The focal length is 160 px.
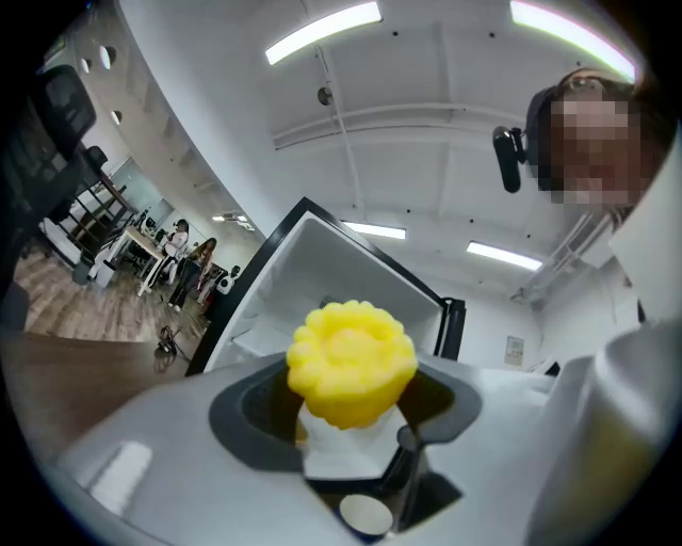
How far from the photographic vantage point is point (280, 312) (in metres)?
0.406

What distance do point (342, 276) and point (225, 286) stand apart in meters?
4.077

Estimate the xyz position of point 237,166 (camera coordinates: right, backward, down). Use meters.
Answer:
(-1.749, -2.058, -1.721)

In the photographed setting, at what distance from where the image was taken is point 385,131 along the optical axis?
65.86 inches

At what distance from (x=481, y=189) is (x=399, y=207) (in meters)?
1.355

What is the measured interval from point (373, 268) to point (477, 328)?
12.905ft

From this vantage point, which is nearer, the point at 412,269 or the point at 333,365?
the point at 333,365

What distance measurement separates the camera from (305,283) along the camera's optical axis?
0.453 meters

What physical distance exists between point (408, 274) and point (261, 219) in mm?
3197

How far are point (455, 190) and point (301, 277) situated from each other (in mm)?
2607

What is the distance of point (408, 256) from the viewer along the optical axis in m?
3.543

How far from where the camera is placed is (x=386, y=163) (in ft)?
6.932

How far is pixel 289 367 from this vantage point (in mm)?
85

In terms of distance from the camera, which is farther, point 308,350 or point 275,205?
point 275,205

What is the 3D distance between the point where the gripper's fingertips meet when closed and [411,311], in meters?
0.351

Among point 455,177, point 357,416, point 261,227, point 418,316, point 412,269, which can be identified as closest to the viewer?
point 357,416

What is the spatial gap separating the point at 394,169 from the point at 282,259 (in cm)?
255.5

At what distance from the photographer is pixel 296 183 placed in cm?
310.5

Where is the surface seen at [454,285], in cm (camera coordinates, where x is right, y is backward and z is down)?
(263.9, -341.4, 31.4)

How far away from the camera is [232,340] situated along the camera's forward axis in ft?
0.680

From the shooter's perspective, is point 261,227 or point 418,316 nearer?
point 418,316

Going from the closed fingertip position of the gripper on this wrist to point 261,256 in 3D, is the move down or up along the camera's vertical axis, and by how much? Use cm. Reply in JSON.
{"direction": "up", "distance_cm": 7.7}

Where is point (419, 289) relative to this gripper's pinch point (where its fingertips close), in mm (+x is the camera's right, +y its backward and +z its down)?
(162, -235, -14)

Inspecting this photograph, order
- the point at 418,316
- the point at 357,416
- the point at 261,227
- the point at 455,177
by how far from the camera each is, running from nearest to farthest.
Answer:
the point at 357,416 → the point at 418,316 → the point at 455,177 → the point at 261,227

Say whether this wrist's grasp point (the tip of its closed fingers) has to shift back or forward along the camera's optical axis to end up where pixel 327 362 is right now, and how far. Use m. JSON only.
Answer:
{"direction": "back", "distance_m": 0.027}

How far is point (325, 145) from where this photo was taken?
2.146m

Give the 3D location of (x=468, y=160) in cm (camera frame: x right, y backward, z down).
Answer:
(159.6, -151.3, -144.2)
